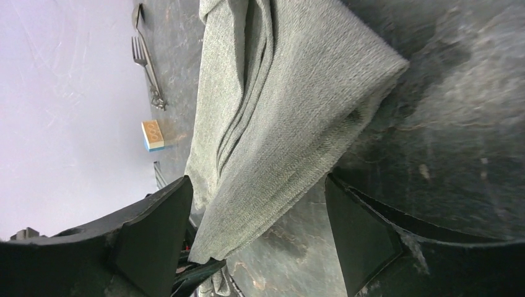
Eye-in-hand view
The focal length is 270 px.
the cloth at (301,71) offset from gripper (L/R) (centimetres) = 2 right
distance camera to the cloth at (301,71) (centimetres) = 12
